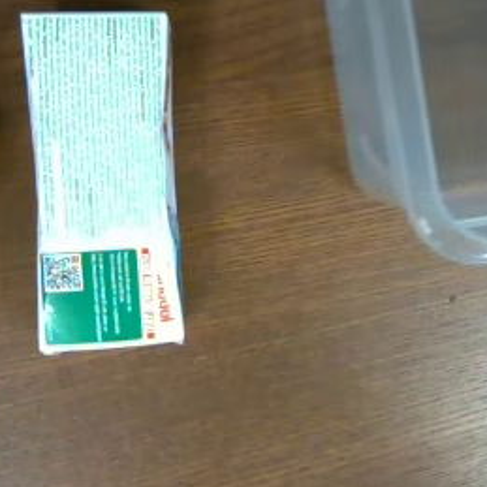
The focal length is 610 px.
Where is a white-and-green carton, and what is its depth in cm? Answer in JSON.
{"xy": [98, 53], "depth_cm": 21.4}
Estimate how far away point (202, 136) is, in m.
0.25
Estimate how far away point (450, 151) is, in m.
0.27
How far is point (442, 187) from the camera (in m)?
0.27
